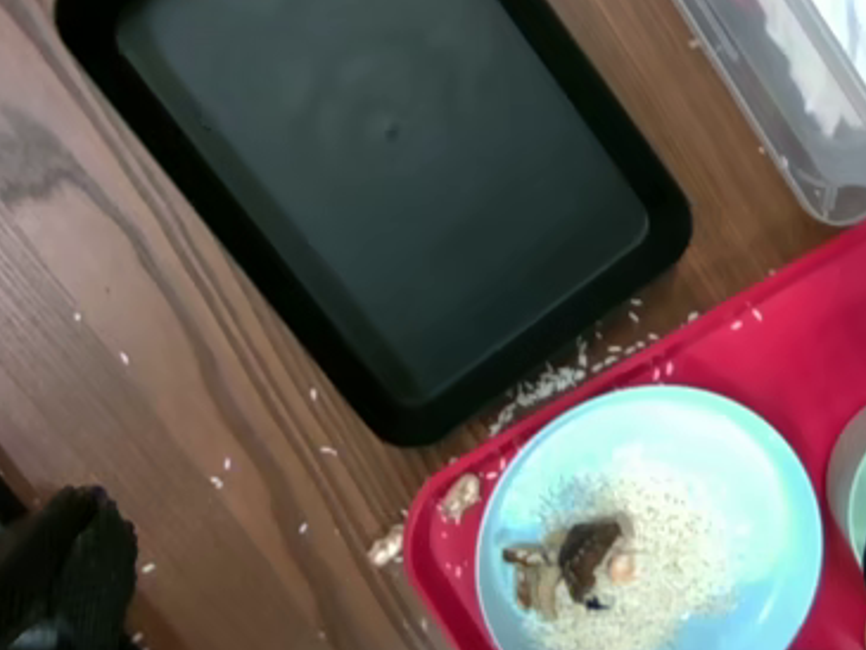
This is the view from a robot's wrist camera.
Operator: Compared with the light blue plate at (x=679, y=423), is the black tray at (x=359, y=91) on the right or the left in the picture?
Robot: left
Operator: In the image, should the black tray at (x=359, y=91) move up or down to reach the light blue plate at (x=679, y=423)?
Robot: down
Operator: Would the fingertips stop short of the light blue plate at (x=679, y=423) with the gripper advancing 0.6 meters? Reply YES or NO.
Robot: NO
